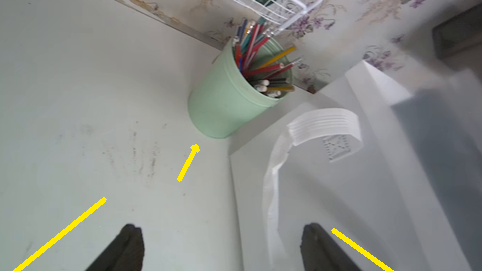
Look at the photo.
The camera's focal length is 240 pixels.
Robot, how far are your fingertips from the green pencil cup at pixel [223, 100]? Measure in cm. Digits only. 24.3
